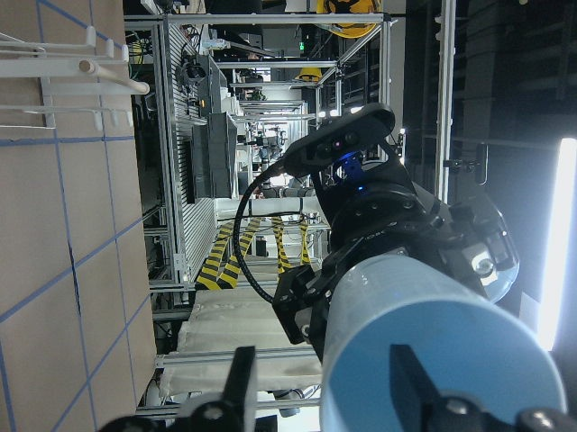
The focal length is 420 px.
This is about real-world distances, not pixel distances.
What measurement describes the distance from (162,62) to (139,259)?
3.038 feet

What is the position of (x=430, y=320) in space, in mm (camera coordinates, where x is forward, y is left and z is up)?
(144, -48, -36)

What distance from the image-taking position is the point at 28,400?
63.9 cm

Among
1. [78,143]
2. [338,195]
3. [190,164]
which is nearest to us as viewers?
[338,195]

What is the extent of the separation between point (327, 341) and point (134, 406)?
1.175 metres

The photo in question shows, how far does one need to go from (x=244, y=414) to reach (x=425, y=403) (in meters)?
0.051

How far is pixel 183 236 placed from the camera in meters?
1.888

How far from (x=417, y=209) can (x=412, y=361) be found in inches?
5.99

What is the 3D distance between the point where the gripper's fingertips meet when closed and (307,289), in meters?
0.097

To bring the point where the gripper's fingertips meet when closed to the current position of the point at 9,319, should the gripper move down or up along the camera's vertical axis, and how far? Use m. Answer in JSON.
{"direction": "down", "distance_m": 0.089}

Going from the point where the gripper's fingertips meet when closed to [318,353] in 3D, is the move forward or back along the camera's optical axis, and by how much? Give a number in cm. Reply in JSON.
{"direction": "forward", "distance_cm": 4.5}

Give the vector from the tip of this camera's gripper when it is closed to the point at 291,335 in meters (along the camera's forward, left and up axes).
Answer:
(0.077, 0.012, -0.009)

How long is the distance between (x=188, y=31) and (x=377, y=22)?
990mm

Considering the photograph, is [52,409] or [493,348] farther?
[52,409]

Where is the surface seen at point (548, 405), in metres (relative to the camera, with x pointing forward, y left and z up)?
(0.140, -0.087, -0.063)

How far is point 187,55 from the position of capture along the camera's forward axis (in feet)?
6.695

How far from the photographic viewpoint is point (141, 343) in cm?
120.7

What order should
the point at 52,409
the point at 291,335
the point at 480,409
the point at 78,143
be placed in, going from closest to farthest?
1. the point at 480,409
2. the point at 291,335
3. the point at 52,409
4. the point at 78,143

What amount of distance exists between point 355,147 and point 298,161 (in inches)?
1.68

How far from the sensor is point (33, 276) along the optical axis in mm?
667

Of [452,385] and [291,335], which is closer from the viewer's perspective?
[452,385]

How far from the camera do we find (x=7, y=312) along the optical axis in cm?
59.6

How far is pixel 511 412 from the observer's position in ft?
0.486

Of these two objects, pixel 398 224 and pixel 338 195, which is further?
pixel 338 195

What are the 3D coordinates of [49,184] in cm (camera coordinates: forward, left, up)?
(72.4, 41.9, 5.7)

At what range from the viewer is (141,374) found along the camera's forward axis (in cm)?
119.8

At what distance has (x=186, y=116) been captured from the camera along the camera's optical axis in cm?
199.3
